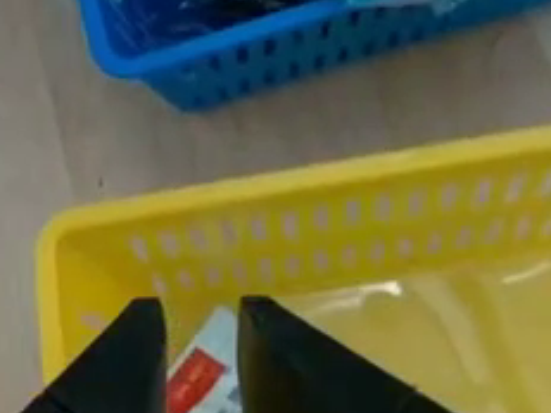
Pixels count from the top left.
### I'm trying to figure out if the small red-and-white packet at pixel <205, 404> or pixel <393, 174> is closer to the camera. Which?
pixel <393, 174>

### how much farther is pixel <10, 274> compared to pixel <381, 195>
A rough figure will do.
2 in

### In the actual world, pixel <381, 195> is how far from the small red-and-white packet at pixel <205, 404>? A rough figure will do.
3 in

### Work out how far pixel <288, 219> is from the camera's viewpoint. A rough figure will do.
7 in

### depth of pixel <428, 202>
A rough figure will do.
7 in

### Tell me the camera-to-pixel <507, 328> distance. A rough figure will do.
8 in

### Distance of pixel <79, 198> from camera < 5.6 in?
no

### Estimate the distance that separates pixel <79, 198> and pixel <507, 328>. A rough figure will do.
5 in

